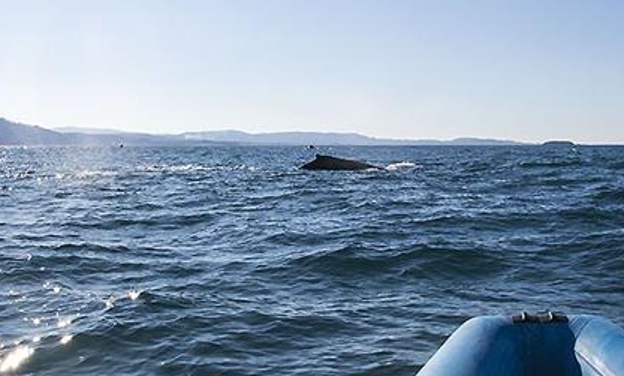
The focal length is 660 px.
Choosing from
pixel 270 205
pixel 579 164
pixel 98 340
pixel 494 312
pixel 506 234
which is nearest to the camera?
pixel 98 340

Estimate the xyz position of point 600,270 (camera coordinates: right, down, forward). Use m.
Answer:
(5.83, 1.64, 15.20)

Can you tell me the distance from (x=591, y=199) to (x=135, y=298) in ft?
74.2

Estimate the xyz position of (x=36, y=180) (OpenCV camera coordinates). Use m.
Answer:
(-21.05, -0.43, 48.49)

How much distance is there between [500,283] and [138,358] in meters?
7.58

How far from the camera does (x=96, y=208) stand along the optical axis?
27627 millimetres

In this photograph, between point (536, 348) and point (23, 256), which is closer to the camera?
point (536, 348)

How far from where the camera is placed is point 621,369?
5.97m

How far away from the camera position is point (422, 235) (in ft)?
63.5

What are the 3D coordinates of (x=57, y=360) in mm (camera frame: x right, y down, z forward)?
(-3304, 2252, 8450)

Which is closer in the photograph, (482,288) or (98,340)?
(98,340)

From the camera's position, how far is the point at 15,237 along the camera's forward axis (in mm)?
18777

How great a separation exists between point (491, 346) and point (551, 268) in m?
9.54

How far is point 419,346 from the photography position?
9.41 meters

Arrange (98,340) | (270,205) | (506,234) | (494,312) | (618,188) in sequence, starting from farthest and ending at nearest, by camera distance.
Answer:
1. (618,188)
2. (270,205)
3. (506,234)
4. (494,312)
5. (98,340)

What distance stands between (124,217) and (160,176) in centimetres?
2996

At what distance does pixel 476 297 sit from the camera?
12.4 m

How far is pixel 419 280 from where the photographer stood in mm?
13802

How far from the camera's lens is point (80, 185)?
43.3 metres

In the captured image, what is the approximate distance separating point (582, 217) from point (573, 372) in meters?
18.1

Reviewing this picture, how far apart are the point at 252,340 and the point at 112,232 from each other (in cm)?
1207

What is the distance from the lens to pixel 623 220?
73.2ft

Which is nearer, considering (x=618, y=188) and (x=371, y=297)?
(x=371, y=297)
